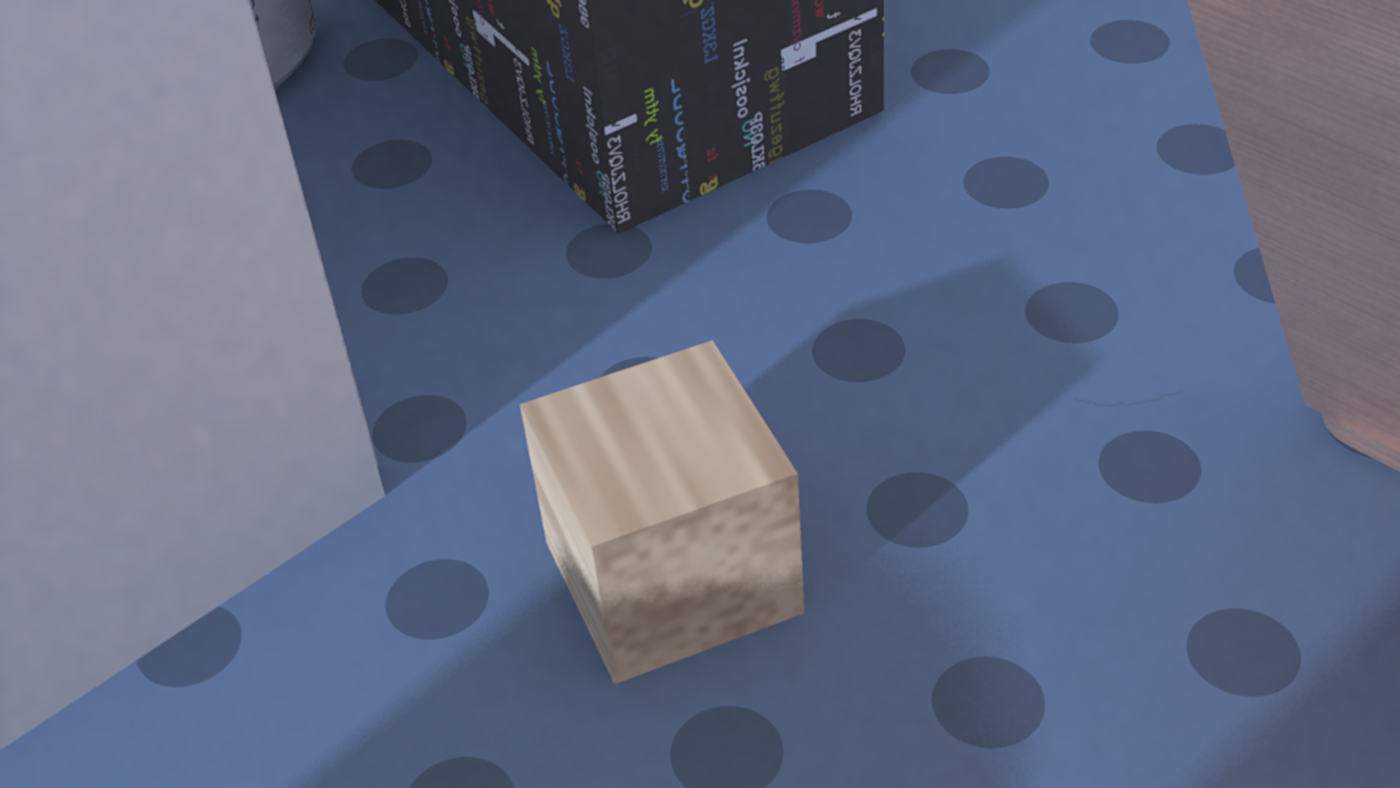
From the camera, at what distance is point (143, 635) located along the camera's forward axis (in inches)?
11.57

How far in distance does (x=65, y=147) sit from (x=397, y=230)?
0.433 ft

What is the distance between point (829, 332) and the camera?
0.340 m

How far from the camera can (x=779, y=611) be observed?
0.290 meters

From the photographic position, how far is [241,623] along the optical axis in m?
0.300

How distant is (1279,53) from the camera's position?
204 millimetres

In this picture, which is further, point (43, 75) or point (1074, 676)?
point (1074, 676)

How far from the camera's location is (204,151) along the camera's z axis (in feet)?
0.841

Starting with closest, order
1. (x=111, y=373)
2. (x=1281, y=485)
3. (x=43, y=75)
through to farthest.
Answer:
(x=43, y=75) → (x=111, y=373) → (x=1281, y=485)

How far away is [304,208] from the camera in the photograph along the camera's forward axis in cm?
27.4

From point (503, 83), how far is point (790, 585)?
145 millimetres

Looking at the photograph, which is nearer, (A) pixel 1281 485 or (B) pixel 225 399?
(B) pixel 225 399

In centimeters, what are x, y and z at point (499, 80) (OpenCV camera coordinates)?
(-4.2, -6.5, 38.4)

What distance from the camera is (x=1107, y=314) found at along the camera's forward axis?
1.109ft

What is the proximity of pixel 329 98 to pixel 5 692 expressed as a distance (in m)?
0.170

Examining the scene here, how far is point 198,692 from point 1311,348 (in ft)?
0.595

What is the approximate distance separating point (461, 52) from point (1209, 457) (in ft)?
0.599

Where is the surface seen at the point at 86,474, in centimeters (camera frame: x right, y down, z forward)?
(-9.0, 1.2, 27.0)

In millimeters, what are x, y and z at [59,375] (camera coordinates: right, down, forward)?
(-90, -3, 258)

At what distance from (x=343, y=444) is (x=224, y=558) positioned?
2.6 centimetres

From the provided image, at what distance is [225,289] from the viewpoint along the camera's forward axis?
27.1 centimetres

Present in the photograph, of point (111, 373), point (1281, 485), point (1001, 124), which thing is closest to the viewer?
point (111, 373)

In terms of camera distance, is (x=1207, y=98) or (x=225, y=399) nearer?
(x=225, y=399)
